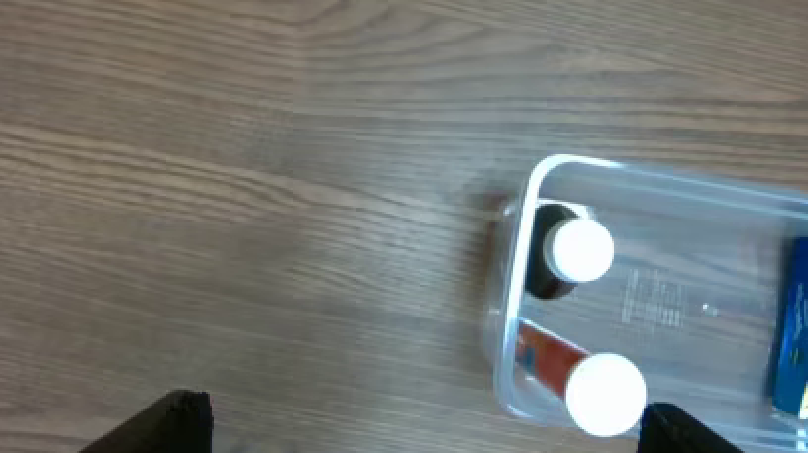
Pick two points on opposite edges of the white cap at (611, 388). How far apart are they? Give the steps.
Physical size ≈ 3.4 cm
Opposite edges: (576, 423), (634, 366)
Size in pixels = √((634 - 576)² + (423 - 366)²) = 81 px
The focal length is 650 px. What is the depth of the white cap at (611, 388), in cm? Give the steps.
Distance = focal length × physical size / size in pixels = 650 × 3.4 / 81 = 27.3 cm
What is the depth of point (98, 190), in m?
0.39
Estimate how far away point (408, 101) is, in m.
0.41
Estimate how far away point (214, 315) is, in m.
0.39
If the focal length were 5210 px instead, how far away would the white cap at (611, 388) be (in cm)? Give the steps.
Distance = focal length × physical size / size in pixels = 5210 × 3.4 / 81 = 218.7 cm
